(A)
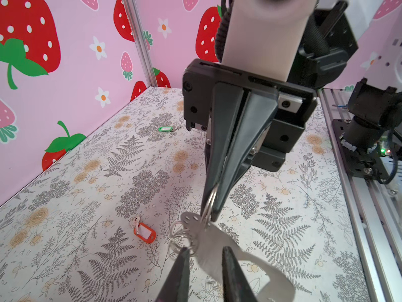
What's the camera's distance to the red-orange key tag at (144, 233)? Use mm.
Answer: 310
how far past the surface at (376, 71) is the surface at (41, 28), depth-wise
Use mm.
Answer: 167
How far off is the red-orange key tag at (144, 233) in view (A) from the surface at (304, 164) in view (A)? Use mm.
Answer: 374
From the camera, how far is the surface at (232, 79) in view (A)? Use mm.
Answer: 120
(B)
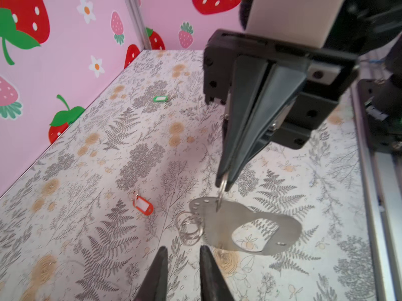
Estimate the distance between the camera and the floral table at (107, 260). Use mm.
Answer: 265
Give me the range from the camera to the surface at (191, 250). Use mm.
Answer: 266
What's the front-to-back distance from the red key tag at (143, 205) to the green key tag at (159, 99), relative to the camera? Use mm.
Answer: 193
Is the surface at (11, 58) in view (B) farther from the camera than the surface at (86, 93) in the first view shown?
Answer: No
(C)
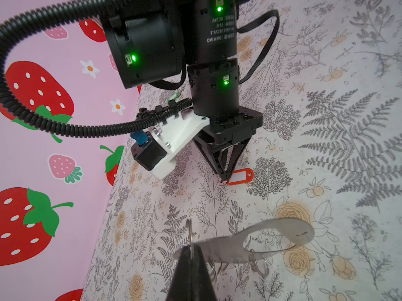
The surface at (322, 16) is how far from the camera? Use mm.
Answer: 298
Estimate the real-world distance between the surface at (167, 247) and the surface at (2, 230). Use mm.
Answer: 412
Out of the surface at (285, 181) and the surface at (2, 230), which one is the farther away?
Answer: surface at (2, 230)
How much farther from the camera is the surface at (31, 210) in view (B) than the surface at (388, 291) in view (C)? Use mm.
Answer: 186
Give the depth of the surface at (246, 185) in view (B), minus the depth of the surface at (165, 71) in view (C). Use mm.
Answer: 169
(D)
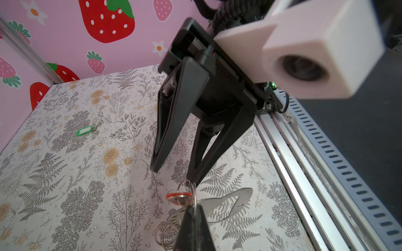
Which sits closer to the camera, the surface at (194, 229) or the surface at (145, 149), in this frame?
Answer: surface at (194, 229)
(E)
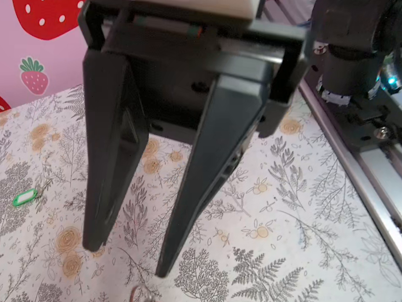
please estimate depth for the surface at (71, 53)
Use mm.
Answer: 643
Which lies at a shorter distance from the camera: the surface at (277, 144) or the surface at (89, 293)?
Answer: surface at (89, 293)
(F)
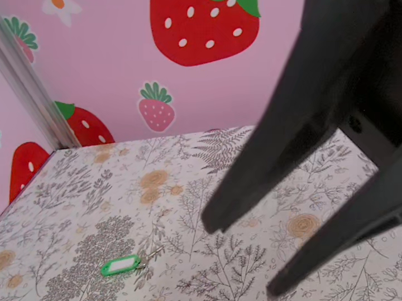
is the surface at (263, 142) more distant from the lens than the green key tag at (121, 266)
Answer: No
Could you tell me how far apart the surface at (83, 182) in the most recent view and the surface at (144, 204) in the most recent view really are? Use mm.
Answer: 143
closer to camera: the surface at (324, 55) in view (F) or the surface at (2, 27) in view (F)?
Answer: surface at (324, 55) in view (F)
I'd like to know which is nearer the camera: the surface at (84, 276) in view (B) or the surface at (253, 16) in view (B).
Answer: surface at (253, 16) in view (B)
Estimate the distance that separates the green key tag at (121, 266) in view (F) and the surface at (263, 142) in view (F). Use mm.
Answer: 413
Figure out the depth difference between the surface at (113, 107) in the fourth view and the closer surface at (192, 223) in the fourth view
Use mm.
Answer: 379
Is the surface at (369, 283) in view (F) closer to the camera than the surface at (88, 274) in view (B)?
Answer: No
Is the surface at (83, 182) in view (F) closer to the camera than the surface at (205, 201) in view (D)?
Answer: No
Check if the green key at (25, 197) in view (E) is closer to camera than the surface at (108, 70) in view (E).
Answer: No
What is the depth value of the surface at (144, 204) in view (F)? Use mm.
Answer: 575
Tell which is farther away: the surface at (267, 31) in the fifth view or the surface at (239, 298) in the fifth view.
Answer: surface at (239, 298) in the fifth view
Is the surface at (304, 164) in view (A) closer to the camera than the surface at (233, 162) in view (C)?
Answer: No
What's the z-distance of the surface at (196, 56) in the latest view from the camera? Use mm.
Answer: 699
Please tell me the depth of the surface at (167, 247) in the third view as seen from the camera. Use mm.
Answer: 309
